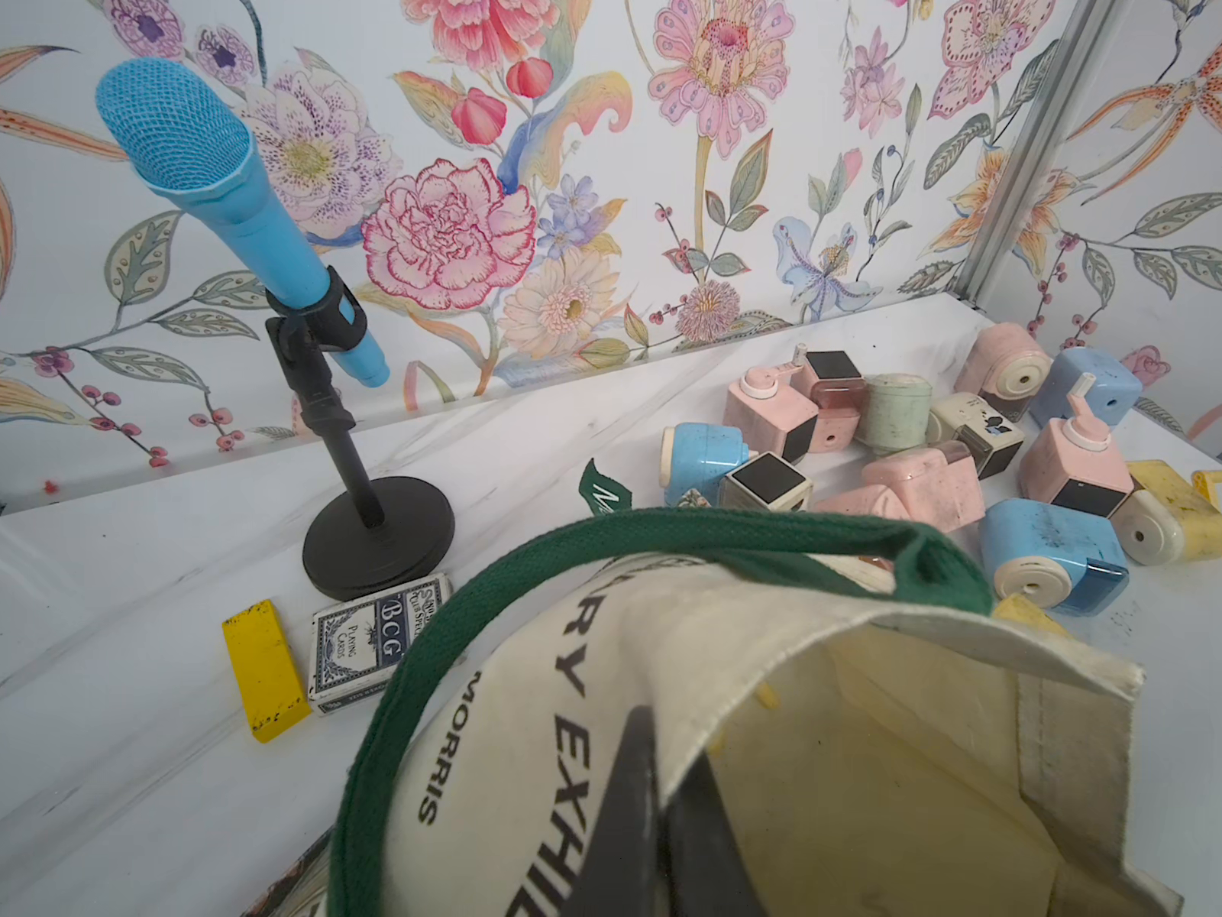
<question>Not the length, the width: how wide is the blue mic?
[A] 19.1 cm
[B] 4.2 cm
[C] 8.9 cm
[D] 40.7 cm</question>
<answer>[B] 4.2 cm</answer>
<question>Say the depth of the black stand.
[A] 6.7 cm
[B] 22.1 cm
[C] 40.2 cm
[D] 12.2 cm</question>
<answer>[C] 40.2 cm</answer>
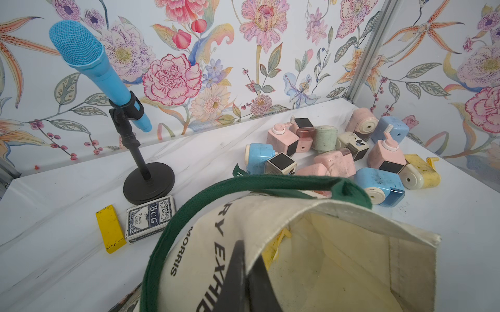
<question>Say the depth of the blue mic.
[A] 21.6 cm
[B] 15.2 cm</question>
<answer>[A] 21.6 cm</answer>
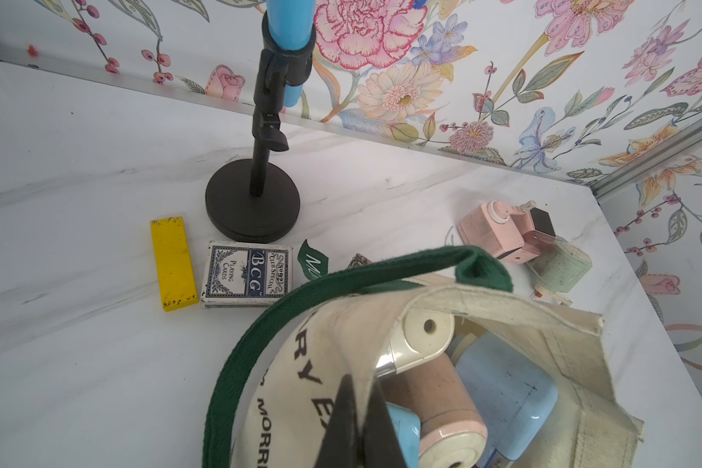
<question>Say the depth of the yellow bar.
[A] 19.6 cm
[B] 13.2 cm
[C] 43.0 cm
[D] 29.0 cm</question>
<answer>[D] 29.0 cm</answer>
